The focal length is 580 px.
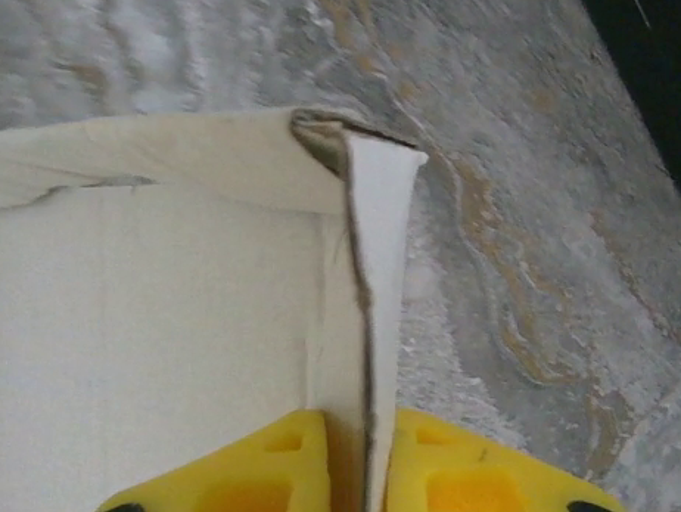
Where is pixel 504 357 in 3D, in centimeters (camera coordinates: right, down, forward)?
(5.6, 3.4, 19.6)

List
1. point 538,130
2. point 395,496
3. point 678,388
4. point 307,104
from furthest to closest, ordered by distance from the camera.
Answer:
1. point 678,388
2. point 538,130
3. point 307,104
4. point 395,496

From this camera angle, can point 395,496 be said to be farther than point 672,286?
No

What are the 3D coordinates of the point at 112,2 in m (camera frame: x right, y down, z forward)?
(-0.063, -0.070, 0.156)

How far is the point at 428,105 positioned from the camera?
7.17 inches

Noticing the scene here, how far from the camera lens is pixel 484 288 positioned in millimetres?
192

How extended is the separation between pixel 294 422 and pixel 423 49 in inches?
5.28

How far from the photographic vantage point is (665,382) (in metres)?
0.215

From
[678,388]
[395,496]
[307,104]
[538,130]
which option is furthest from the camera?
[678,388]

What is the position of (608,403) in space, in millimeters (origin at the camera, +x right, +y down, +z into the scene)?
(97, 53, 208)

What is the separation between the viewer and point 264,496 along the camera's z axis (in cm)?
7.2

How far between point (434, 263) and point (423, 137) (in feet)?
0.133

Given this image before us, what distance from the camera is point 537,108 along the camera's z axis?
7.59 inches

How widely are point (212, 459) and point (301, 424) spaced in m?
0.015

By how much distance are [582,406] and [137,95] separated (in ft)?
0.589

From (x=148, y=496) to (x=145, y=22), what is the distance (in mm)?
133

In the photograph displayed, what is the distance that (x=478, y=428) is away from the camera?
0.195 meters

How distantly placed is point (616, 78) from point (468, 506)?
0.585ft

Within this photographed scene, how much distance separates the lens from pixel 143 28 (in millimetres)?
158

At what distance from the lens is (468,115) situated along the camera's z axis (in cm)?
18.6

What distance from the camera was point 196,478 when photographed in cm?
7.3

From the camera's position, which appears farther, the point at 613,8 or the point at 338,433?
the point at 613,8

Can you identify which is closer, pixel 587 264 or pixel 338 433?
pixel 338 433
